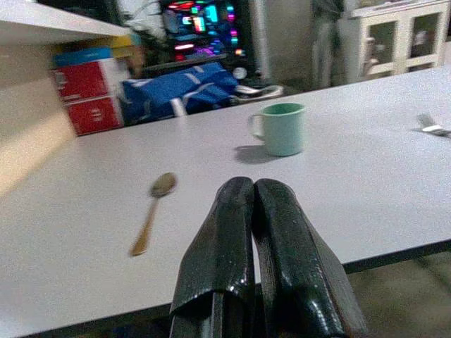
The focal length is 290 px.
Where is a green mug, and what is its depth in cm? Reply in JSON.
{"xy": [280, 135], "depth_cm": 50.0}
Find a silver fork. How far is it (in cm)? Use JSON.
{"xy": [430, 127], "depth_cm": 53.1}
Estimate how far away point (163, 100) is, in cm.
87.2
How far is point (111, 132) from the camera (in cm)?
86.4
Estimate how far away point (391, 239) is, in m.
0.30
